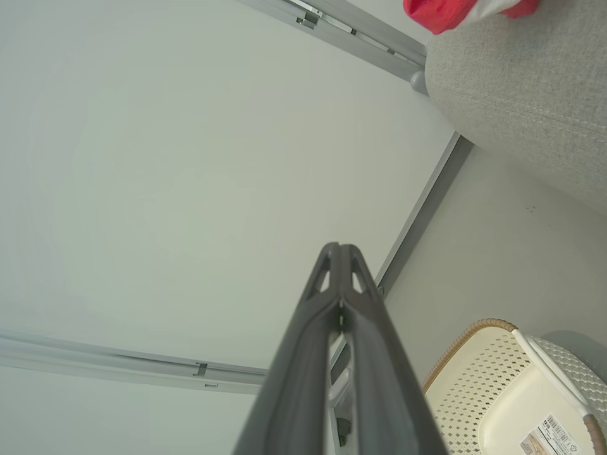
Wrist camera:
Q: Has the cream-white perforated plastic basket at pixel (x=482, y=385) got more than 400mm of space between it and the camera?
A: Yes.
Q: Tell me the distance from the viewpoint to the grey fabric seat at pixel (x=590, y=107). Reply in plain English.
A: Somewhere near 169mm.
